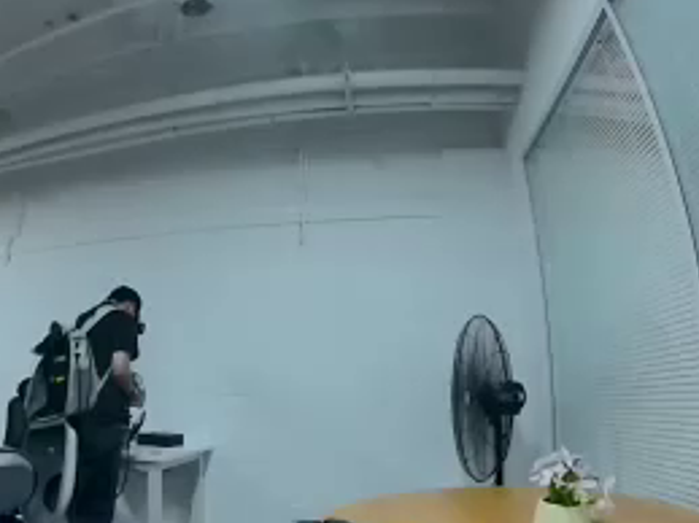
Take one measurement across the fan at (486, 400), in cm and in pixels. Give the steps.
Physical size ~ 33.5 cm
Endpoints: (452, 400), (524, 400)
Size in the image = 524 - 452 = 72 px
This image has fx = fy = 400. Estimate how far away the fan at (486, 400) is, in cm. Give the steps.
Depth = focal length * physical size / size in the image = 400 * 33.5 / 72 = 186.1 cm
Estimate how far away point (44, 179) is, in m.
2.987
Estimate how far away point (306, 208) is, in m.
2.581
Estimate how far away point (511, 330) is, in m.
2.222
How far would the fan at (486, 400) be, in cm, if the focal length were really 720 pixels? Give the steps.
Depth = focal length * physical size / size in the image = 720 * 33.5 / 72 = 335.0 cm
